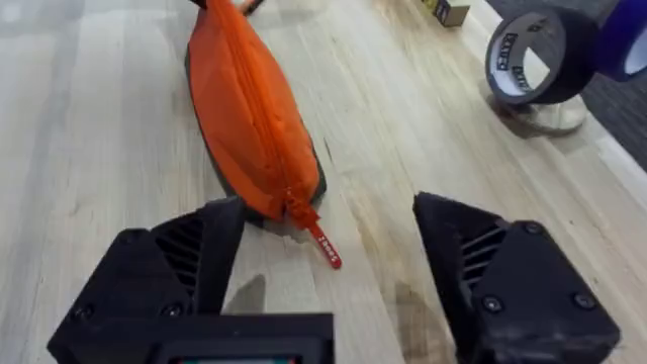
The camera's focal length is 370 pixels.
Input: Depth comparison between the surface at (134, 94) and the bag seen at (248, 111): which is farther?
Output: The surface at (134, 94).
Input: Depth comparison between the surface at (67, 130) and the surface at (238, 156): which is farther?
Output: The surface at (67, 130).
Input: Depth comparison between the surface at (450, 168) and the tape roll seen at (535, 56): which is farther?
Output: The tape roll seen at (535, 56).
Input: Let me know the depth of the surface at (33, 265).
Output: Roughly 25.9 cm.
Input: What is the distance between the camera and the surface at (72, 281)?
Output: Roughly 25.6 cm.
